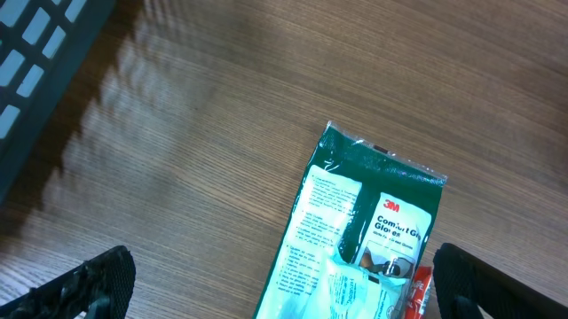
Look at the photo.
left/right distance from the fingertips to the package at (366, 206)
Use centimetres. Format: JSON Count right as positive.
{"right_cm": 7.6}
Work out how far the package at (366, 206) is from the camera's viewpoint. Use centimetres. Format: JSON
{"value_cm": 26.9}
